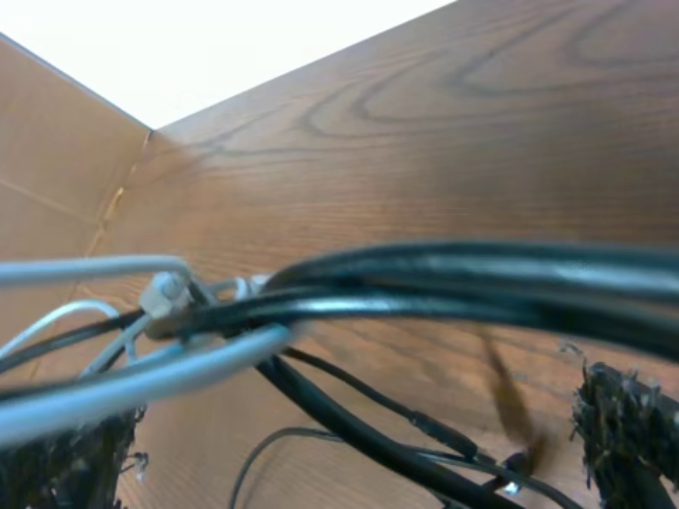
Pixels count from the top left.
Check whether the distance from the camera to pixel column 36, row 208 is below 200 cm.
Yes
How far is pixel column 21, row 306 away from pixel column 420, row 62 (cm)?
75.8 cm
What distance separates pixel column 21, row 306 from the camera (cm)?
77.8 cm
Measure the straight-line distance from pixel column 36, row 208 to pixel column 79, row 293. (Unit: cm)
16.5 cm
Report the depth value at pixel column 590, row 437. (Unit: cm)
9.2 cm
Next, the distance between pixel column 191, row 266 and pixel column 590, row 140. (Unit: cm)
44.5 cm
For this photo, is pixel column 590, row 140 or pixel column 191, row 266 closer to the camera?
Pixel column 590, row 140
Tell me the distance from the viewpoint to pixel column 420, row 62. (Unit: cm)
42.8 cm
